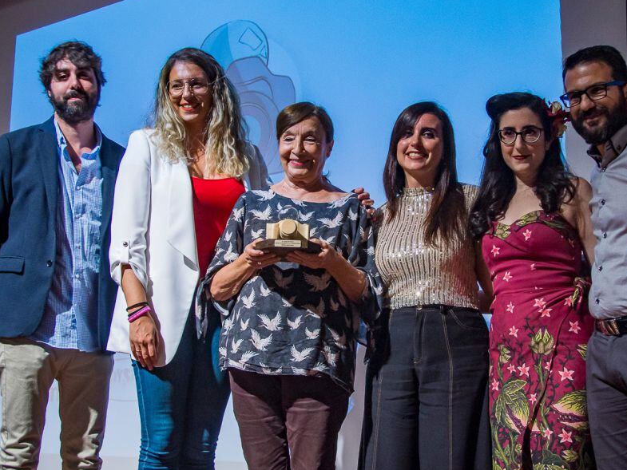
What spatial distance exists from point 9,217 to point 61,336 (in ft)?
1.78

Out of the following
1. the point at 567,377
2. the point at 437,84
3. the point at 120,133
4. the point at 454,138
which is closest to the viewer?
the point at 567,377

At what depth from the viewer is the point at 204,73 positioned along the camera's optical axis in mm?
2941

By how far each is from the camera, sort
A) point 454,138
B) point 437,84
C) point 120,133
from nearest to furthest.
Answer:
point 454,138
point 437,84
point 120,133

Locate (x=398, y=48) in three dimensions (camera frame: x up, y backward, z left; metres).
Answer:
(0.71, -3.04, -0.32)

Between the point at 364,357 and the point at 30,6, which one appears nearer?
the point at 364,357

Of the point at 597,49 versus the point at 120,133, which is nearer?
the point at 597,49

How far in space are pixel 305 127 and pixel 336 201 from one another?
0.25m

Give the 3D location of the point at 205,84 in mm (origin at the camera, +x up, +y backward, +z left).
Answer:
(544, -2931, 390)

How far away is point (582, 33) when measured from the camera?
2594 mm

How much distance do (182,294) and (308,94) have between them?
3.35ft

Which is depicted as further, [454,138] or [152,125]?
[152,125]

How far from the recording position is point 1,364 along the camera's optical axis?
3.00m

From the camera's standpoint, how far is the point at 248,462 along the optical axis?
91.9 inches

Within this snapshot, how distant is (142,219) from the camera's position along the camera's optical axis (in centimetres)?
273

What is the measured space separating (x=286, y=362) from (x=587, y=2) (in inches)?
60.2

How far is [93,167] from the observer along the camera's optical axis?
3.25 m

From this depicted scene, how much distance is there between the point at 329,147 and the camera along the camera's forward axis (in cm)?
262

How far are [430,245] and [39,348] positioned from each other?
5.05ft

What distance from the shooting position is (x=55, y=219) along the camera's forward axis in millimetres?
3164

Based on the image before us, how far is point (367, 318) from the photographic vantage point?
2.36 metres

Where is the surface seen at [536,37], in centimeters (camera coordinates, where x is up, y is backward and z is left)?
(68, -272, -77)

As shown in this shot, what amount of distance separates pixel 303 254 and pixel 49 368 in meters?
1.27
